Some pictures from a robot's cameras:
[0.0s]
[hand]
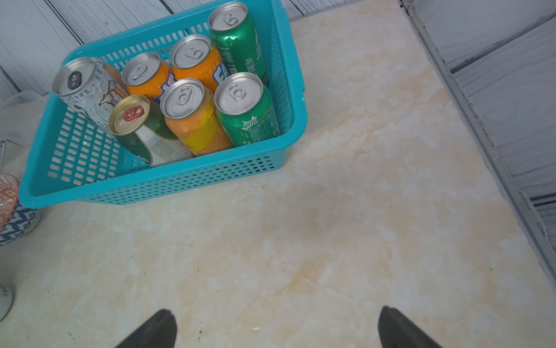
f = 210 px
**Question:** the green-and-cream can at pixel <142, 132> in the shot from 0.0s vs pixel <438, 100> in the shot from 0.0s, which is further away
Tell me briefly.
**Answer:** Pixel <438, 100> in the shot from 0.0s sits farther back.

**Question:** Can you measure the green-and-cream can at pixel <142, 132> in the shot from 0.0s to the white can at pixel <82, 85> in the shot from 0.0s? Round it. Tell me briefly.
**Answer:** 8 centimetres

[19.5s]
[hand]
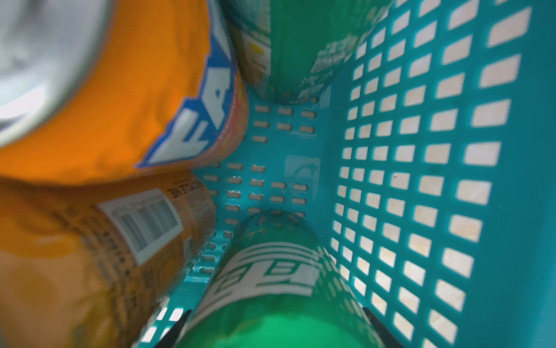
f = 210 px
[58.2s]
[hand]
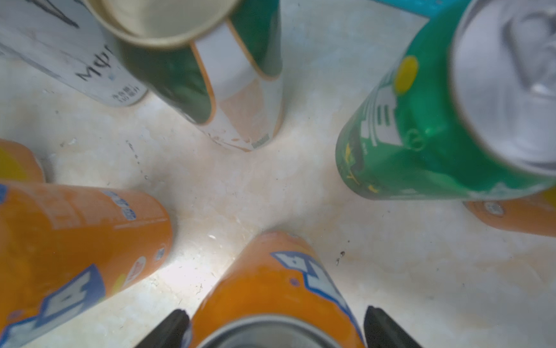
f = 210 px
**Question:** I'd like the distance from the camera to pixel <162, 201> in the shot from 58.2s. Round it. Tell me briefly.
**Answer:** Maybe 17 centimetres.

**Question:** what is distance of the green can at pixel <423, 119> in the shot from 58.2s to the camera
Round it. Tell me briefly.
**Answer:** The camera is 6 centimetres from the green can at pixel <423, 119> in the shot from 58.2s.

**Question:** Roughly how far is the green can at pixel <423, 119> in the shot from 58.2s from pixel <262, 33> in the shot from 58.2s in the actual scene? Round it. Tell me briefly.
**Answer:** It's about 6 centimetres.

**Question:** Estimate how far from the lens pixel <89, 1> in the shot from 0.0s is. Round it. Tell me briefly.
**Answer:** About 41 centimetres from the camera.

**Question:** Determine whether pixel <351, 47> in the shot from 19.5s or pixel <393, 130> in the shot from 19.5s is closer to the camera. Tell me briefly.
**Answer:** Pixel <351, 47> in the shot from 19.5s is in front.

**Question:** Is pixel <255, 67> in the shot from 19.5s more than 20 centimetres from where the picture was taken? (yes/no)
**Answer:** No.

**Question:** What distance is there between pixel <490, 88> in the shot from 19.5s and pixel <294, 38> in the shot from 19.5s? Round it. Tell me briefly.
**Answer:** approx 6 centimetres

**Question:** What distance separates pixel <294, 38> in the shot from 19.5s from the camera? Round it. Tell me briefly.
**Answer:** Approximately 6 centimetres.

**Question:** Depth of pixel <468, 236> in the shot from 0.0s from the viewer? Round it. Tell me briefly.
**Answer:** 24 centimetres, roughly.

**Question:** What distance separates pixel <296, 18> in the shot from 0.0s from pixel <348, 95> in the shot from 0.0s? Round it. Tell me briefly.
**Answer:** It's about 22 centimetres.

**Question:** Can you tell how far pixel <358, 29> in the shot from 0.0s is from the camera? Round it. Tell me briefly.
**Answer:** I'd say 41 centimetres.

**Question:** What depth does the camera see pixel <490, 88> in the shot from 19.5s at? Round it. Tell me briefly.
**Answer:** Estimated at 6 centimetres.

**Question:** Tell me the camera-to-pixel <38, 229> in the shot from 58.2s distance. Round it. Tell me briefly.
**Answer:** 8 centimetres.

